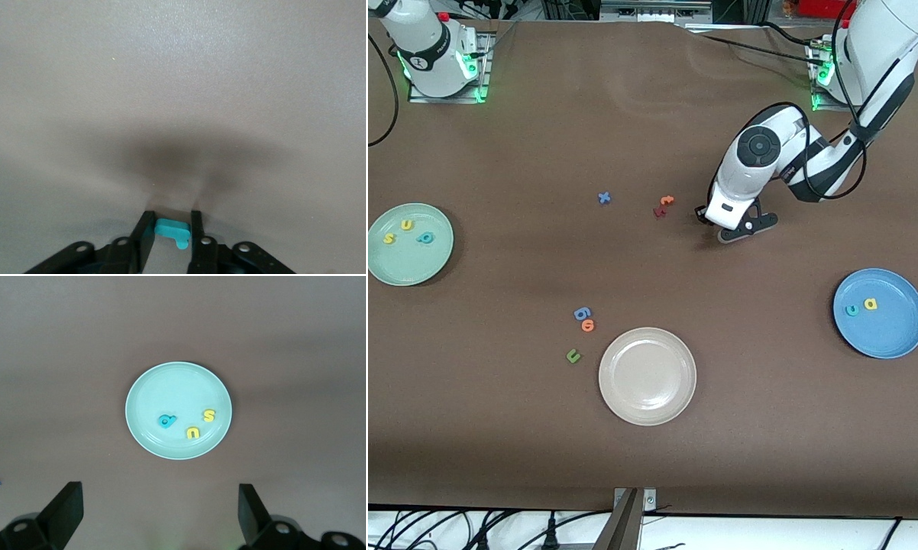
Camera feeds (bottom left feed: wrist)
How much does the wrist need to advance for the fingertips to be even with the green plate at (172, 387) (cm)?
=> 34.1
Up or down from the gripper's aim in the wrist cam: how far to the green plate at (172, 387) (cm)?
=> up 3.0
